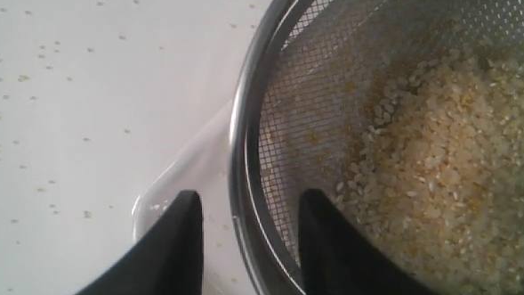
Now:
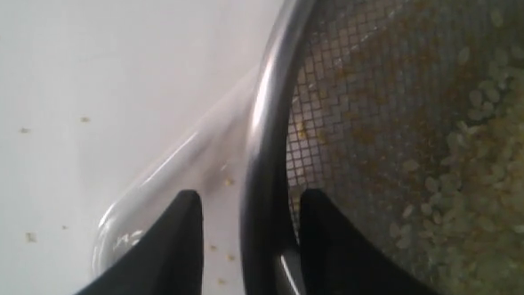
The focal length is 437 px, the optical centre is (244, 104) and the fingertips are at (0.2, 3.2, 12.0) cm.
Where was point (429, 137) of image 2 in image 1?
[354, 137]
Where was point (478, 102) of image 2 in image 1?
[379, 113]
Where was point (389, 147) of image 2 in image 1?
[328, 145]
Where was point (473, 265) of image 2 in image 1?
[386, 222]
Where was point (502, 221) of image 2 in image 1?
[400, 190]
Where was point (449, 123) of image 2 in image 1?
[364, 127]
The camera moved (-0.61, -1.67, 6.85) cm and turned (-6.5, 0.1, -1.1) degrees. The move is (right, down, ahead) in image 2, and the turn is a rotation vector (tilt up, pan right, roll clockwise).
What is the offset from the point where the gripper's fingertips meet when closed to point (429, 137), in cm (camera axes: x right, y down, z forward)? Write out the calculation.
Same point in image 1: (354, 137)
Lens distortion: small
Corrected for the turn = (354, 137) rotated by (6.5, -0.1, 1.1) degrees = (353, 89)
Disparity in x = 353 − 429 = -76 px
Pixels from centre = 353 − 244 = 109 px
Depth = (focal length × move right − pixels from centre × move ahead) / disparity = (437 × (-0.61) − 109 × 6.85) / (-76) = (-266.57 − 746.65) / (-76) = -1013.22 / (-76) = 13.3 cm
Right of the camera = (x − centre x) × depth / focal length = (429 − 244) × 13.3 / 437 = 5.6 cm
Down from the camera = (y − centre y) × depth / focal length = (137 − 104) × 13.3 / 437 = 1.0 cm
Offset = (right, down, depth) − fingertips = (5.6, 1.0, 13.3) − (0.2, 3.2, 12.0) = (5.4, -2.2, 1.3) cm
Is that point where the fingertips would close? no
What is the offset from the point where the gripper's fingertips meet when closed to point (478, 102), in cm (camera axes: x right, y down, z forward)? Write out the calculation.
Same point in image 1: (379, 113)
Lens distortion: small
Corrected for the turn = (379, 113) rotated by (6.5, -0.1, 1.1) degrees = (379, 66)
Disparity in x = 379 − 478 = -99 px
Pixels from centre = 379 − 244 = 135 px
Depth = (focal length × move right − pixels from centre × move ahead) / disparity = (437 × (-0.61) − 135 × 6.85) / (-99) = (-266.57 − 924.75) / (-99) = -1191.32 / (-99) = 12.0 cm
Right of the camera = (x − centre x) × depth / focal length = (478 − 244) × 12.0 / 437 = 6.4 cm
Down from the camera = (y − centre y) × depth / focal length = (102 − 104) × 12.0 / 437 = -0.1 cm
Offset = (right, down, depth) − fingertips = (6.4, -0.1, 12.0) − (0.2, 3.2, 12.0) = (6.2, -3.3, 0.0) cm
Is that point where the fingertips would close? no
